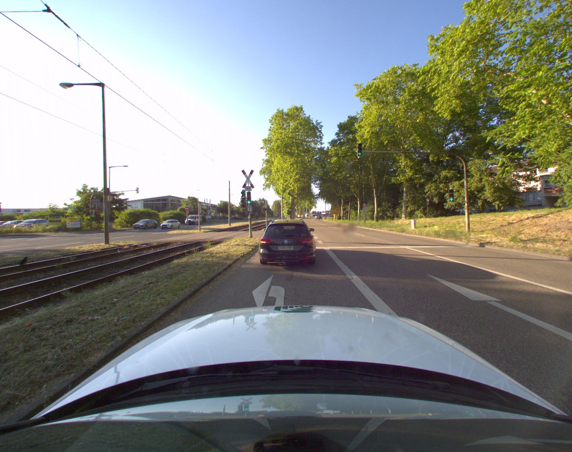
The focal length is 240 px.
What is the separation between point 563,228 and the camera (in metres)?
11.0

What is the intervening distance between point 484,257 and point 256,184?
12.2 meters

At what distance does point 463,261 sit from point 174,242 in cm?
1532

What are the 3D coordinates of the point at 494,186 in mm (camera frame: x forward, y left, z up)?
(22759, -20436, 3797)

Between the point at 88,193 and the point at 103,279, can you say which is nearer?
the point at 103,279

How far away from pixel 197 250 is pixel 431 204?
3401 centimetres

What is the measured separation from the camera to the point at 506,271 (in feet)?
20.5

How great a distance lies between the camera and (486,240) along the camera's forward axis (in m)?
11.9

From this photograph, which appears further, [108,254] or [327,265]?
[108,254]

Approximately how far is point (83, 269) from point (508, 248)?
1629cm

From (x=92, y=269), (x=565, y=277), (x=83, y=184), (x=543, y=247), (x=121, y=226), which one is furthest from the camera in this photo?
(x=121, y=226)

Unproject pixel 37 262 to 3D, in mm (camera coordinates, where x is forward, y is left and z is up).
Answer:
(9823, 9940, -1427)

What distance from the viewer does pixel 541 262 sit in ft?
24.1

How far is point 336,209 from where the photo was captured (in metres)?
66.9

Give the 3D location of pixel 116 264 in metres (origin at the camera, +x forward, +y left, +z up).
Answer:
(8.71, 6.05, -1.36)

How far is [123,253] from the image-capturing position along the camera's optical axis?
38.2ft

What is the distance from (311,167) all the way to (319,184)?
35.9 meters

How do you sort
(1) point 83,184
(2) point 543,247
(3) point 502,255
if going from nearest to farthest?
1. (3) point 502,255
2. (2) point 543,247
3. (1) point 83,184

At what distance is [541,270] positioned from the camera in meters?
6.30

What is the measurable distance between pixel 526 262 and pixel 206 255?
10.5 meters

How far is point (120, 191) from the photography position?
34526 millimetres

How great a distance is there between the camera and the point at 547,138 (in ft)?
47.5
